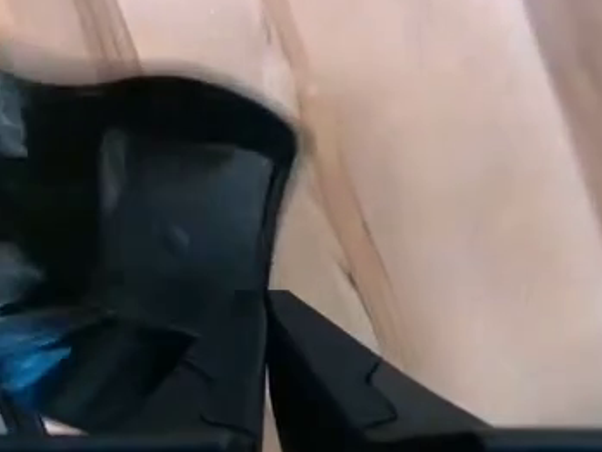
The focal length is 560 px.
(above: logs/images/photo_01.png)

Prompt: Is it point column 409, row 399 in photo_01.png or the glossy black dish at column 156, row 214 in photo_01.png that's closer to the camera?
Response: Point column 409, row 399 in photo_01.png.

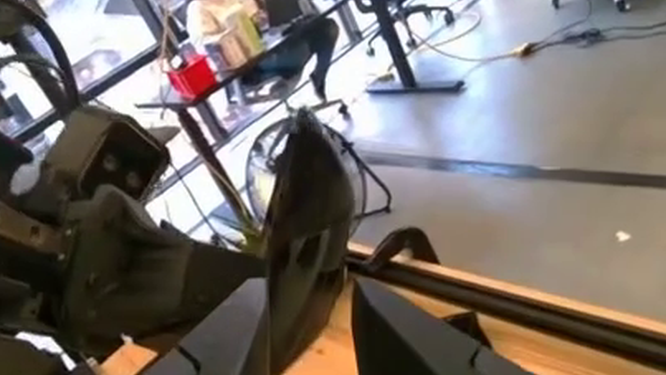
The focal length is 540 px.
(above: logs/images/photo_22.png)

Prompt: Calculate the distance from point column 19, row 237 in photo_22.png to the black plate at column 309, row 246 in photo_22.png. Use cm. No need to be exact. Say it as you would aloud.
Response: Twelve centimetres.

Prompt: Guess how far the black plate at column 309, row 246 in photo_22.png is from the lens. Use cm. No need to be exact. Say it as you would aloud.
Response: Fourteen centimetres.

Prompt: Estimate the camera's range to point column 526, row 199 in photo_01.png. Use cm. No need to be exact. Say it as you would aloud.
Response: Twelve centimetres.

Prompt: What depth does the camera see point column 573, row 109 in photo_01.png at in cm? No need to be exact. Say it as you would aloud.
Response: Twelve centimetres.

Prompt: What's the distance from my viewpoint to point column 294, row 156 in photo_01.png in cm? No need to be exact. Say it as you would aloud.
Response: Fourteen centimetres.

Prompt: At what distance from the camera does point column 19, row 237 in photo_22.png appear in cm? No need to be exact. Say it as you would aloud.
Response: Eighteen centimetres.

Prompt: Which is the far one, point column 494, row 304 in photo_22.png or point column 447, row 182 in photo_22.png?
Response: Point column 447, row 182 in photo_22.png.

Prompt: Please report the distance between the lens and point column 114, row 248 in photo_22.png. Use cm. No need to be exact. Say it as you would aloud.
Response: Twenty-one centimetres.

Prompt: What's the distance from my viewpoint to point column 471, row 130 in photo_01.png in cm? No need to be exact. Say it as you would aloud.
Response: Twelve centimetres.

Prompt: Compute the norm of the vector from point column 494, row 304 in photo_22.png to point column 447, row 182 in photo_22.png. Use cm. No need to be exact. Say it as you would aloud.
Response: One hundred ninety-six centimetres.

